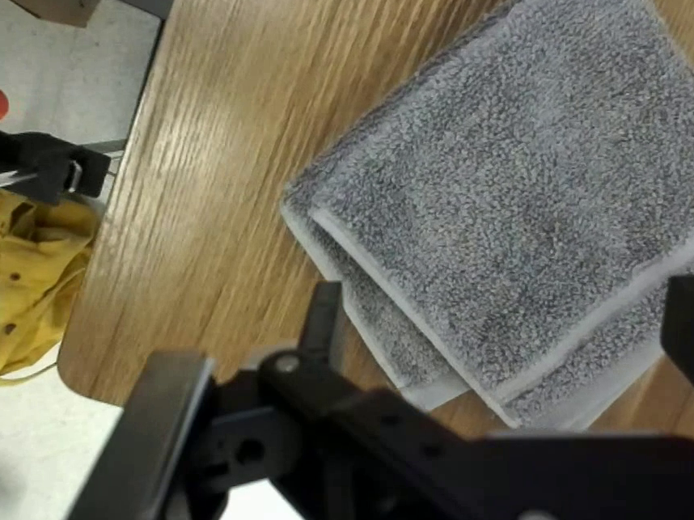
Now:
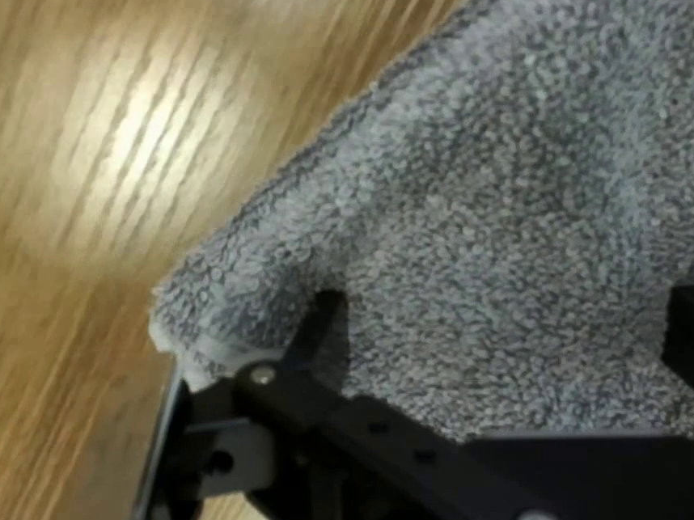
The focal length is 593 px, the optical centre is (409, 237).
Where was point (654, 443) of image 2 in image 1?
on the gripper
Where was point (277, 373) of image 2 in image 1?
on the gripper
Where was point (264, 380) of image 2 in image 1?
on the gripper
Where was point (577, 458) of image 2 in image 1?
on the gripper
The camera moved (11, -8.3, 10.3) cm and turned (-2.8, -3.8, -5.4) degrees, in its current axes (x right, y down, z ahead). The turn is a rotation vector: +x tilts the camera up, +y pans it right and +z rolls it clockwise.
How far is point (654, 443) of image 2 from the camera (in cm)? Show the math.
Match in image 1: it moves with the camera, so can't triangulate
Depth ≈ 9.4 cm
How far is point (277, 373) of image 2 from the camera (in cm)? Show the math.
Match in image 1: it moves with the camera, so can't triangulate
Depth ≈ 11.1 cm
